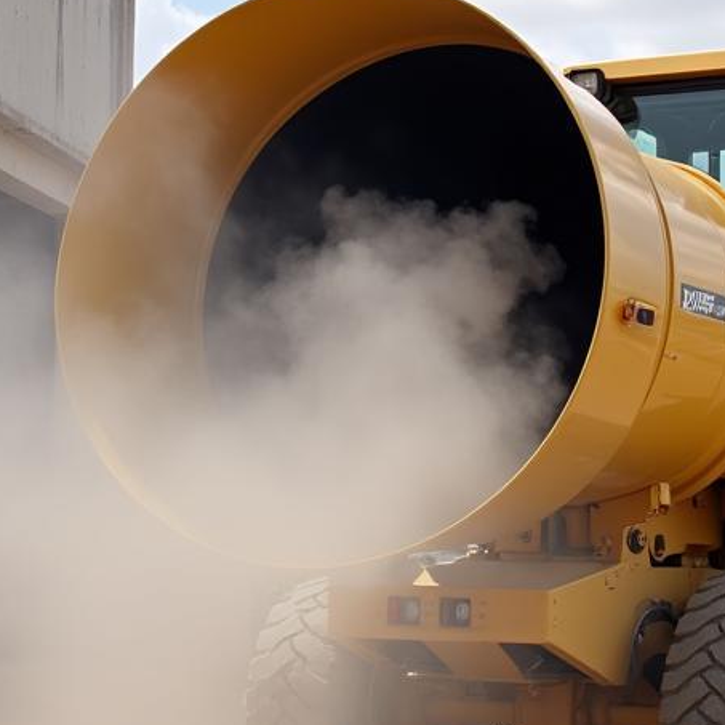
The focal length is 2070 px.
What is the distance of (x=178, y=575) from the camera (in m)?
15.9

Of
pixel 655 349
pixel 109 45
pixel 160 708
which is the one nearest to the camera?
pixel 655 349

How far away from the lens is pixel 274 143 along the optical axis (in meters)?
8.31

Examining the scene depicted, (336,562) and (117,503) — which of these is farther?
(117,503)

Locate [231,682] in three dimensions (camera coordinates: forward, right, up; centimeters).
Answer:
(1546, -98, -238)

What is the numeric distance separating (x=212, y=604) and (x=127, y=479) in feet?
27.8

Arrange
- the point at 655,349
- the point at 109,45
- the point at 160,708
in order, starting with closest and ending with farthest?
the point at 655,349 < the point at 160,708 < the point at 109,45

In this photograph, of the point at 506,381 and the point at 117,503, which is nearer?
the point at 506,381

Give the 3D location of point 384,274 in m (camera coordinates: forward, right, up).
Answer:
(7.91, 0.09, 0.34)

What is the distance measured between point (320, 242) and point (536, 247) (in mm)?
858

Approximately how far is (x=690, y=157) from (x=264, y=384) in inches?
88.7

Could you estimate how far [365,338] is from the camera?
783 cm

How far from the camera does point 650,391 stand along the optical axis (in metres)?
7.27

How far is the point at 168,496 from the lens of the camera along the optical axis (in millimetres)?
7773

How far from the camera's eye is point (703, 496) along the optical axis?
845cm

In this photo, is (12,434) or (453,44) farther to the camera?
(12,434)

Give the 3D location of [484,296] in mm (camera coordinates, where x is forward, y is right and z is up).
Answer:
(7862, 463, 250)

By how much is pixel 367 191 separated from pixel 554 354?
1.03 m

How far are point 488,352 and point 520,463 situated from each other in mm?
446

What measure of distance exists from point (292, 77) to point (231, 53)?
1.03 feet

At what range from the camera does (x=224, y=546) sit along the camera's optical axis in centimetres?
761

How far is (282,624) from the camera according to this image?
27.3 feet

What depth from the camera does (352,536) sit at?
7.62 meters
